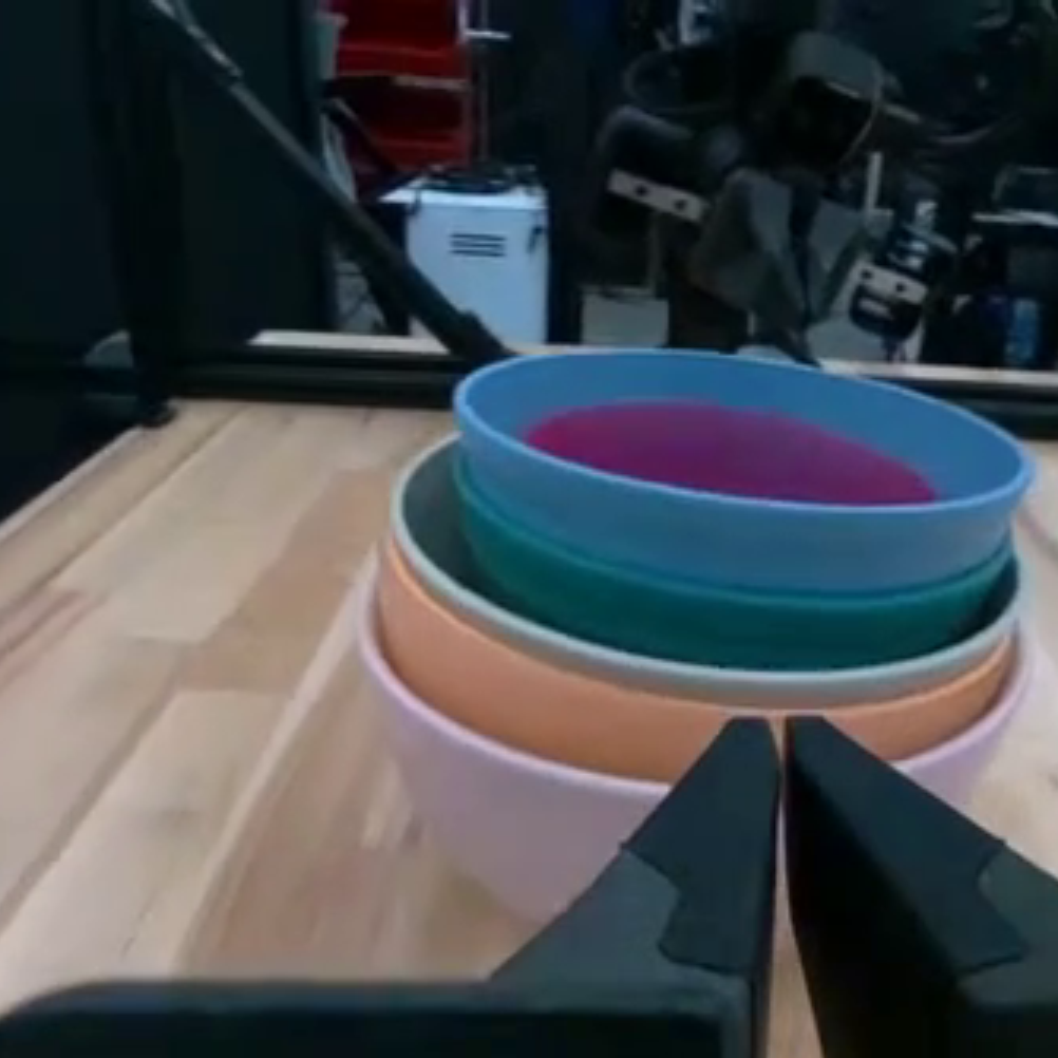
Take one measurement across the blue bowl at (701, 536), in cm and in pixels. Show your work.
True size ~ 12.6 cm
Edges: (464, 433), (1013, 511)
Size in the image = sqrt((1013 - 464)**2 + (511 - 433)**2) = 555 px
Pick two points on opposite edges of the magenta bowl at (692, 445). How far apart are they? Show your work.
True size ~ 11.6 cm
Edges: (538, 423), (924, 478)
Size in the image = sqrt((924 - 538)**2 + (478 - 423)**2) = 390 px
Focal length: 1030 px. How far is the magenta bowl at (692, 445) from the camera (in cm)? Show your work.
Distance from the camera = focal length * true size / size in the image = 1030 * 11.6 / 390 = 30.6 cm
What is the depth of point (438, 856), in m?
0.32
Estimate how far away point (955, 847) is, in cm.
7.4
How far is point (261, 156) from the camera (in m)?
0.62
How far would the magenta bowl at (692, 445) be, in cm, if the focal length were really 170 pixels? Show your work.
Distance from the camera = focal length * true size / size in the image = 170 * 11.6 / 390 = 5.1 cm
